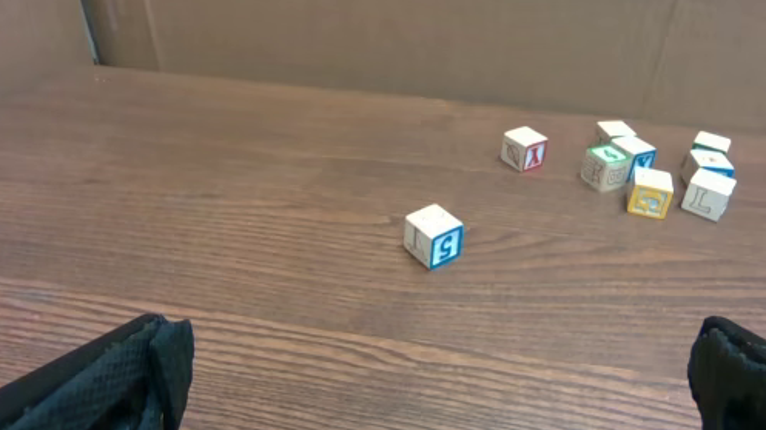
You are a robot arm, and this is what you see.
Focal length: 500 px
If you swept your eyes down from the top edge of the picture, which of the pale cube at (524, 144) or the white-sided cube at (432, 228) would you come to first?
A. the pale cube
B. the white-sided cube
A
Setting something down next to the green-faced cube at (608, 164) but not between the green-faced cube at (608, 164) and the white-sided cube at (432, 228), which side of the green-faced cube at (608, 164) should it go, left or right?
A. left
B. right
B
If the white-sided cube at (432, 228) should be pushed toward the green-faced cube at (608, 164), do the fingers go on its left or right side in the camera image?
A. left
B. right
A
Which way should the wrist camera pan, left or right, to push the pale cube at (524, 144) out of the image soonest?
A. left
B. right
A
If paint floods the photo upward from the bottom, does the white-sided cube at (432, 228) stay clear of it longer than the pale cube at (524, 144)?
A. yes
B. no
B
